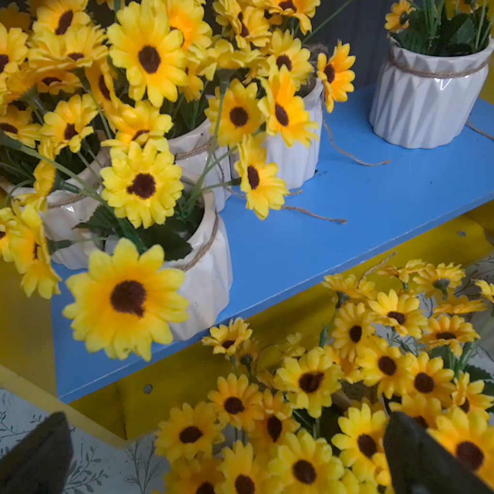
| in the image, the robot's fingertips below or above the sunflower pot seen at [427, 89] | below |
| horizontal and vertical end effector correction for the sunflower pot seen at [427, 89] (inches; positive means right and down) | (+7.1, -3.0) |
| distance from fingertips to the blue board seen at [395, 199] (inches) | 10.3 |
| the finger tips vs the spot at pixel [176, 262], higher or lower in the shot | lower |
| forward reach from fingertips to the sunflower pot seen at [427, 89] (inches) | 9.9 |
